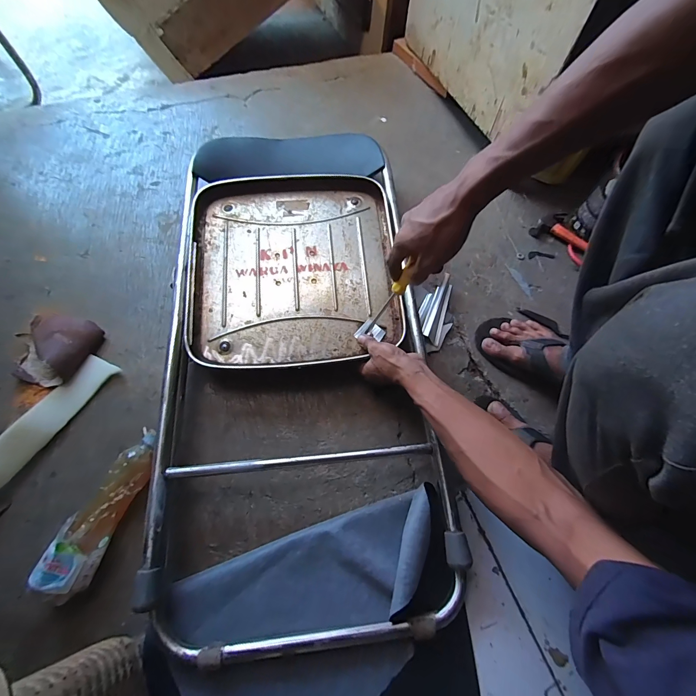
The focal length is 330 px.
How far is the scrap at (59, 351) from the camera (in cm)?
56.8
